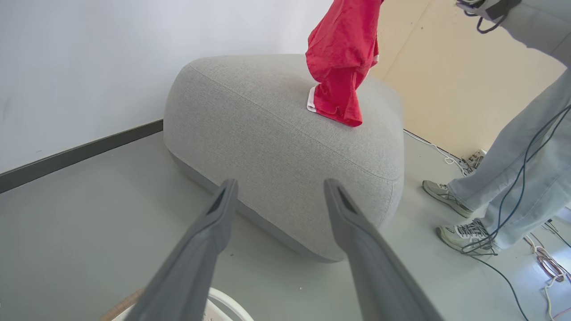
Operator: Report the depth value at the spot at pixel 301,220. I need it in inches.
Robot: 17.1
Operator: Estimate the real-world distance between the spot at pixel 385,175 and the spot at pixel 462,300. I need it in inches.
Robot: 23.4
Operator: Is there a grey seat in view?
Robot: Yes
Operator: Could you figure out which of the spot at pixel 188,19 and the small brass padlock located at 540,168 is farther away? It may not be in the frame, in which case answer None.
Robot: None
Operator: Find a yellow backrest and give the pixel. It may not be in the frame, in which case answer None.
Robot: None
